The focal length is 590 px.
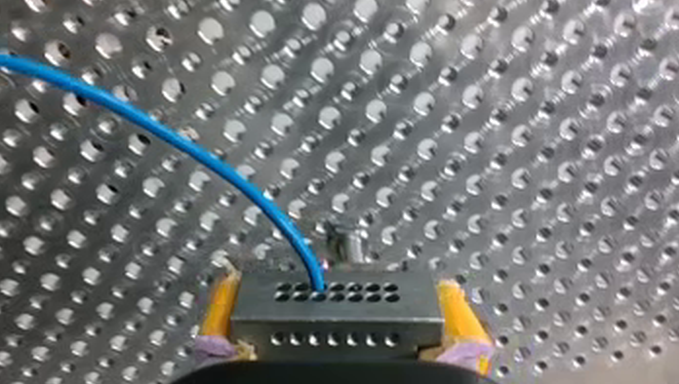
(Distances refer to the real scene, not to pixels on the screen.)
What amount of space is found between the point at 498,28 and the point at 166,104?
13.2 cm

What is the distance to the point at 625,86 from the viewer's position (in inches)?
9.46

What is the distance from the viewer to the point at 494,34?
22.9 centimetres

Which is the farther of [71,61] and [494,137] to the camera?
[494,137]

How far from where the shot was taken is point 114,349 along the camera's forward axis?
28.5 centimetres

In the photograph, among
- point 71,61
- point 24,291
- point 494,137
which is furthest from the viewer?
point 24,291

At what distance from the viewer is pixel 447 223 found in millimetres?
262

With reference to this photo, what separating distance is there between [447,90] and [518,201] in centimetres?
6.1

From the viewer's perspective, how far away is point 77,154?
0.792 feet

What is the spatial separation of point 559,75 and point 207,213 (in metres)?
0.157

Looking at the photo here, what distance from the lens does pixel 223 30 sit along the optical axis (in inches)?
8.80

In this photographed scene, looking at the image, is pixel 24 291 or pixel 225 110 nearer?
pixel 225 110

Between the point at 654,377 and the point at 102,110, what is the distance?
0.297 m

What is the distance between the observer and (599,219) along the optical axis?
0.265 m

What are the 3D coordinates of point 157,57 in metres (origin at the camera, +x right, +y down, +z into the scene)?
(-0.070, -0.052, 0.227)

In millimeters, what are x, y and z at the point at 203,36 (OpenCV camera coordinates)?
(-51, -59, 224)

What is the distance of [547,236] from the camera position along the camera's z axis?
0.269 meters
